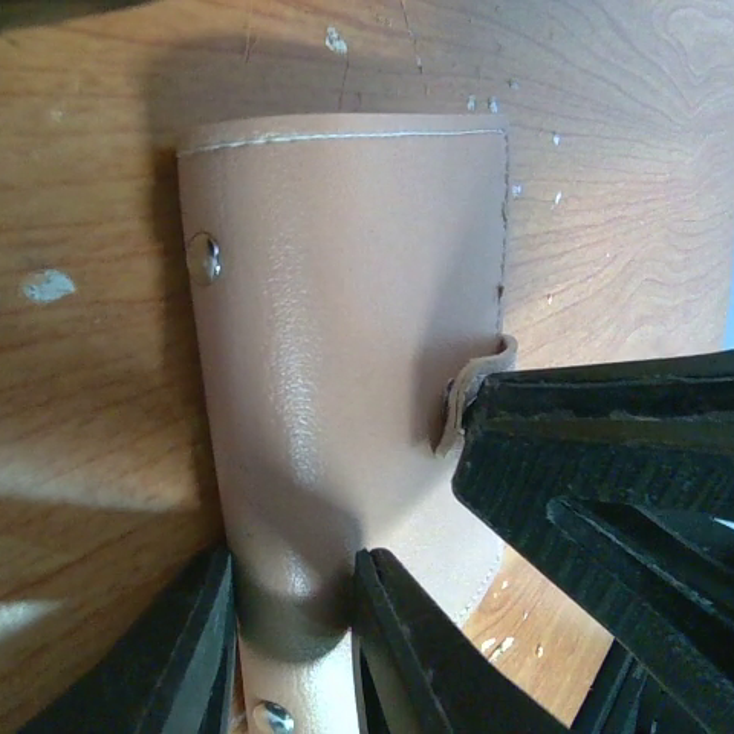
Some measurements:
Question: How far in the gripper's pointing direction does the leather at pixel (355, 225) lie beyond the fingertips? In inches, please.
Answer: 0.5 in

